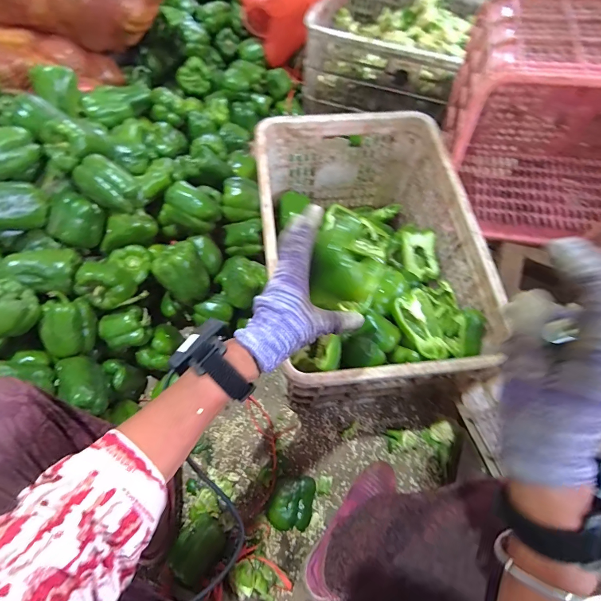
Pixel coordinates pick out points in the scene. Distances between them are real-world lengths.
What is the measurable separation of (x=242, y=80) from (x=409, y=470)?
1.099 m

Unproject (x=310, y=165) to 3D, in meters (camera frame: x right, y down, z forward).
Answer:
(0.023, -0.310, 0.805)

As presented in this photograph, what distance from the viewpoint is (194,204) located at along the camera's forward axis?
2.317 ft

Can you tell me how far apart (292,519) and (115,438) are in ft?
1.583

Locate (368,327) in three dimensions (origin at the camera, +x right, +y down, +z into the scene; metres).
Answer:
(0.107, 0.042, 0.548)

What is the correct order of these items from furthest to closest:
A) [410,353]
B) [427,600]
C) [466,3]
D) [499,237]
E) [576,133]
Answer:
[466,3] > [576,133] > [499,237] > [410,353] > [427,600]

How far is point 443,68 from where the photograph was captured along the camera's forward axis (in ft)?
2.913

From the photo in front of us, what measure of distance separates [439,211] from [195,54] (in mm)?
865

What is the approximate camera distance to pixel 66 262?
60.9 cm

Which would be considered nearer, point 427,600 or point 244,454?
point 427,600

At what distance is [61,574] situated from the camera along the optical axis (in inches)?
9.02

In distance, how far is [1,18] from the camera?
2.833ft

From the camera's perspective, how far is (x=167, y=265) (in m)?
0.670

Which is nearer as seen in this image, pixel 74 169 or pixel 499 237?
pixel 74 169

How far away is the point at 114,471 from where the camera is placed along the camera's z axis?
0.892 ft

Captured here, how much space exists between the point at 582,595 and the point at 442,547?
12.4cm

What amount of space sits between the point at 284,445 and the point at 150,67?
1.204 meters

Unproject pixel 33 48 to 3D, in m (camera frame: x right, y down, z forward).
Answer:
(-0.656, -0.621, 0.866)

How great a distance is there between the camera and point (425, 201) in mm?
763

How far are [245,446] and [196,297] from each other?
1.033ft

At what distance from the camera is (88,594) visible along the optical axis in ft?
0.809

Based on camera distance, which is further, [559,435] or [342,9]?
[342,9]

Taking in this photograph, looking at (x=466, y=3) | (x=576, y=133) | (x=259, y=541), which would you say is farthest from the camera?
(x=466, y=3)
